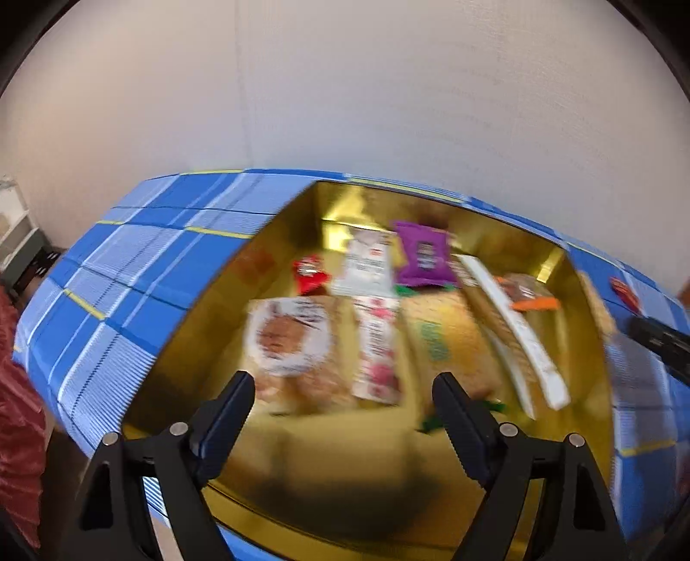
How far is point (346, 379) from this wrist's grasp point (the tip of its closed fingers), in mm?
33

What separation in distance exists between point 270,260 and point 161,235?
20.2 centimetres

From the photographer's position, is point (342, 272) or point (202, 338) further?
point (342, 272)

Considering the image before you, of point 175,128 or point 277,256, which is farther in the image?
point 175,128

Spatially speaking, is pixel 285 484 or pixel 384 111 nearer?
pixel 285 484

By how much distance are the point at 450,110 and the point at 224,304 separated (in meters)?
0.373

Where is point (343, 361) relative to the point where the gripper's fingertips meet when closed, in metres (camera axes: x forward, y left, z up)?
(0.047, -0.001, -0.007)

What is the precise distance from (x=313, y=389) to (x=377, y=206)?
189 millimetres

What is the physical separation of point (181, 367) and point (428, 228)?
226 millimetres

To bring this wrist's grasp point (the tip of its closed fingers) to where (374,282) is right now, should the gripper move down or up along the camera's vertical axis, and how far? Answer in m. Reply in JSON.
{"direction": "up", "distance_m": 0.049}

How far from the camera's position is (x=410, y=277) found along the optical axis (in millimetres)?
217

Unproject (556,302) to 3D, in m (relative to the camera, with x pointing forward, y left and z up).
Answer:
(0.167, -0.177, -0.002)

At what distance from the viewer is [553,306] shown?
0.546 ft

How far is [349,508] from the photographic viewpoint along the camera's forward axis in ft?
0.375

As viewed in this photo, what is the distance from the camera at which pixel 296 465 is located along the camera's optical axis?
13.1 centimetres

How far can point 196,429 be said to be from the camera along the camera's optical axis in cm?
6.7

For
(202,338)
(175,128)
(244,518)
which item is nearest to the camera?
(244,518)

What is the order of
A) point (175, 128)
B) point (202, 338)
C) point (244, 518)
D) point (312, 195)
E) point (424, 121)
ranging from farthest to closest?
point (175, 128), point (424, 121), point (312, 195), point (202, 338), point (244, 518)

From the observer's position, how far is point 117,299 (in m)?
0.212

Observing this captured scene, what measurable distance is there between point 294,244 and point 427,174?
0.257 meters

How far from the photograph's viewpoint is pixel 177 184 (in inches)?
15.42

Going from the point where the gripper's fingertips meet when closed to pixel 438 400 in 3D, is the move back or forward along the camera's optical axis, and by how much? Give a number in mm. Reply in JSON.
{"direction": "back", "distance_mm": 32}

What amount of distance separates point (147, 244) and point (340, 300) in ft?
0.891

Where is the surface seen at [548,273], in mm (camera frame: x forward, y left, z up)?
(219, -220, 29)

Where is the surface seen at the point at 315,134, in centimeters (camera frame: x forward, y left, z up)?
(35.8, 4.2, 26.2)

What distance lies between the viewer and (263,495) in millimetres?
116

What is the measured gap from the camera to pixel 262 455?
0.134 metres
